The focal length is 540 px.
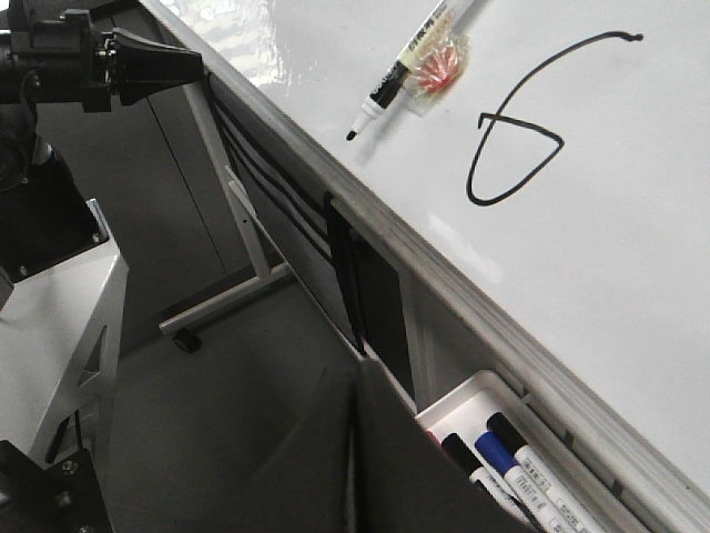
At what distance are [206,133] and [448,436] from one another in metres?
0.791

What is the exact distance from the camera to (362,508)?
0.271ft

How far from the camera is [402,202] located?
0.338 m

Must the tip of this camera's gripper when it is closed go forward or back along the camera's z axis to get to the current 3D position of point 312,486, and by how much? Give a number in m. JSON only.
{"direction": "back", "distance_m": 0.048}

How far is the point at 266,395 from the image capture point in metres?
1.244

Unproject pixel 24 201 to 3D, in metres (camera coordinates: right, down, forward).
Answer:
(-0.277, -0.044, 0.454)

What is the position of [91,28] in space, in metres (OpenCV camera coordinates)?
(-0.186, -0.157, 0.380)

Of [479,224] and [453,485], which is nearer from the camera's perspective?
[453,485]

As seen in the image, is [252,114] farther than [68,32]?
Yes

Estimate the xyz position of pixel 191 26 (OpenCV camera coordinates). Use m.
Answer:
(-0.186, -0.253, 0.606)

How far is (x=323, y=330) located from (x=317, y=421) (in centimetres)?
127.2

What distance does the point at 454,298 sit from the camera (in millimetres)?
295

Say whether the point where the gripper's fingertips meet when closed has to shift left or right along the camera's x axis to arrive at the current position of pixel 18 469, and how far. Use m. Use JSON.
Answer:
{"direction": "left", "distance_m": 0.199}

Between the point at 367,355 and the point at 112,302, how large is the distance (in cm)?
35.9

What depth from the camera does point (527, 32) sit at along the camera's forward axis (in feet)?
0.990

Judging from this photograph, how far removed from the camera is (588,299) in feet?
0.816

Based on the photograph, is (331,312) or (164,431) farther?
(164,431)

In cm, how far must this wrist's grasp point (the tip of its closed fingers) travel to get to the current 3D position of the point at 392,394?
2.5

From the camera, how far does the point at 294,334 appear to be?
4.422ft

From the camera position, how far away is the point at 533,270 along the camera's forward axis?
27.0cm

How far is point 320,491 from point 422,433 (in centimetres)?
2.1

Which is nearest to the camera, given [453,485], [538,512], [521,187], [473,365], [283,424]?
[453,485]

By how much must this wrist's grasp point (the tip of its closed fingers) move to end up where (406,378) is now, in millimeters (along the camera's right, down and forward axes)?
(55, 115, 528)

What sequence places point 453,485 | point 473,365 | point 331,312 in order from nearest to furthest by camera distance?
point 453,485
point 473,365
point 331,312

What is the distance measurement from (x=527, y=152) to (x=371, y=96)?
115mm

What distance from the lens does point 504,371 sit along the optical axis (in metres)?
0.273

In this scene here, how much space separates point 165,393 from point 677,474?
1244 mm
